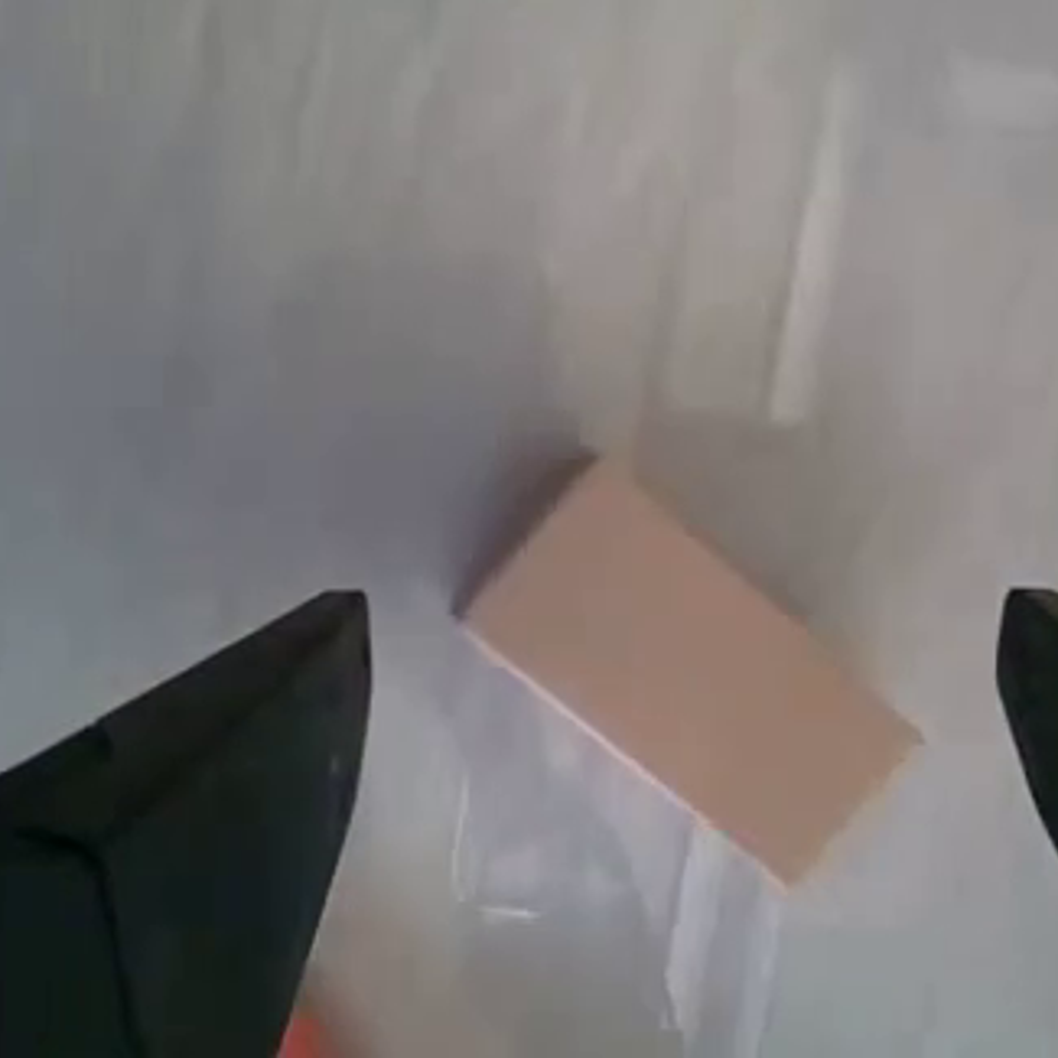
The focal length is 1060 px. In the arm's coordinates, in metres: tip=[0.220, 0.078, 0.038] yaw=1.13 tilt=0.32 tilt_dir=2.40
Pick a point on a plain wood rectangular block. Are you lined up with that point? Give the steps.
Plain wood rectangular block: at (685, 668)
Where the gripper would land: (633, 599)
Error right in the picture ≈ 0.007 m
Error up in the picture ≈ -0.009 m
Picture right, in the arm's axes = (cos(yaw), sin(yaw)) = (cos(1.13), sin(1.13)) = (0.427, 0.904)
Picture up, in the arm's axes = (-sin(yaw), cos(yaw)) = (-0.904, 0.427)
Move = error right × picture right + error up × picture up = 0.007 × (0.427, 0.904) + (-0.009) × (-0.904, 0.427) = (0.011, 0.002) m
Goal = tip + move = (0.220, 0.078) + (0.011, 0.002) = (0.231, 0.080) m
Distance to move = √(0.011² + 0.002²) = 0.011 m
Lined up (within 0.02 m)? 0.011 < 0.02, so yes
